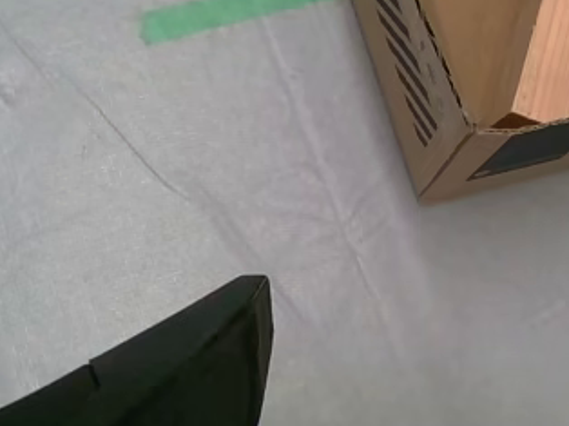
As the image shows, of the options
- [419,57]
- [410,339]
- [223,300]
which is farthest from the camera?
[410,339]

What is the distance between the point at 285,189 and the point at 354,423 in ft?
0.391

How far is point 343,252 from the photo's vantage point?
35.9cm

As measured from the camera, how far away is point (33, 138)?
0.366 m

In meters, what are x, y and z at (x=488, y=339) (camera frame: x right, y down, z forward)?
(0.102, 0.064, 0.350)

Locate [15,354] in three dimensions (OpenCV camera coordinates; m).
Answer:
(-0.116, 0.062, 0.337)

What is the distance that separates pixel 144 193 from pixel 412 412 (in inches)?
6.61

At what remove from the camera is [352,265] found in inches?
14.06

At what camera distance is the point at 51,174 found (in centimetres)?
36.1

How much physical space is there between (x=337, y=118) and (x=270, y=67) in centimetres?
4.5

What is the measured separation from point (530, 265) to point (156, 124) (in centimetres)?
20.5

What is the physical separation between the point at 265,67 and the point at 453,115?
14.1 centimetres

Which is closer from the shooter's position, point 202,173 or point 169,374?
point 169,374

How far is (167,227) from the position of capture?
1.176 ft

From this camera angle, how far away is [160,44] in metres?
0.384

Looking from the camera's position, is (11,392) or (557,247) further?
(557,247)

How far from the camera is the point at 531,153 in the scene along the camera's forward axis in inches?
12.21

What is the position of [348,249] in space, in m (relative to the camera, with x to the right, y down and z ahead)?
(0.033, 0.018, 0.359)

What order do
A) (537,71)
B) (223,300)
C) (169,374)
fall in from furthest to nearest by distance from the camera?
(537,71) > (223,300) > (169,374)

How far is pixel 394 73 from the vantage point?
1.124ft

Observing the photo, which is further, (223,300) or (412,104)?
(412,104)

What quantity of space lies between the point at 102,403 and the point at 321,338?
11.16 inches

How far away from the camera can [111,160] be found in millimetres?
366
